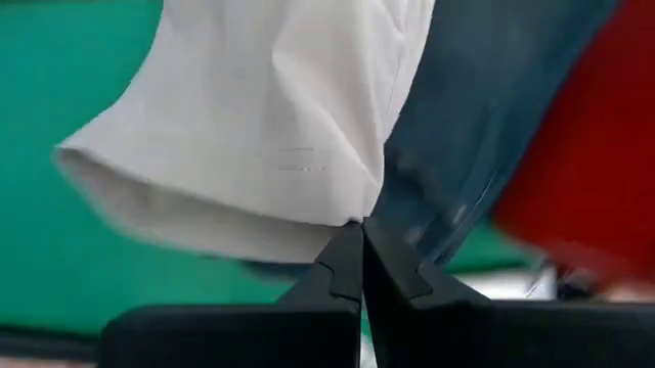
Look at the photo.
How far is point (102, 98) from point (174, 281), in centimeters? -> The distance is about 18 cm.
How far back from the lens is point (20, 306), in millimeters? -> It's 278 mm away.
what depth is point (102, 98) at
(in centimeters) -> Around 28 cm.
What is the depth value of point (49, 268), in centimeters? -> It's roughly 28 cm from the lens.
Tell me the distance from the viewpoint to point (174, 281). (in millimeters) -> It's 317 mm away.
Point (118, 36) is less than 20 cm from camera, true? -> No
